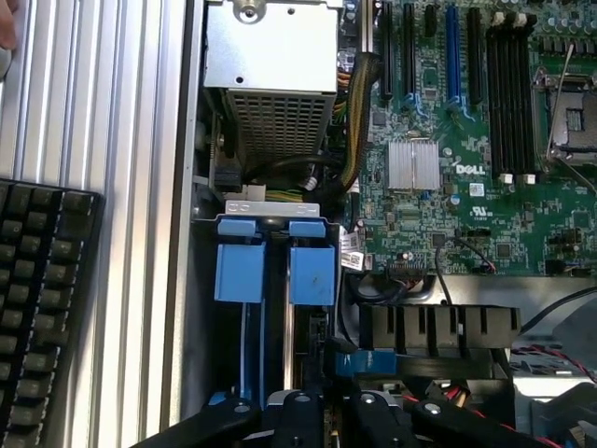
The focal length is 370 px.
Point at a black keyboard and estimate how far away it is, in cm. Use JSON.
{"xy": [48, 223], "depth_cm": 28.7}
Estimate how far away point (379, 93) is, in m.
0.324
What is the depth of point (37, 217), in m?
0.285
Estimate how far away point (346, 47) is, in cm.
32.6
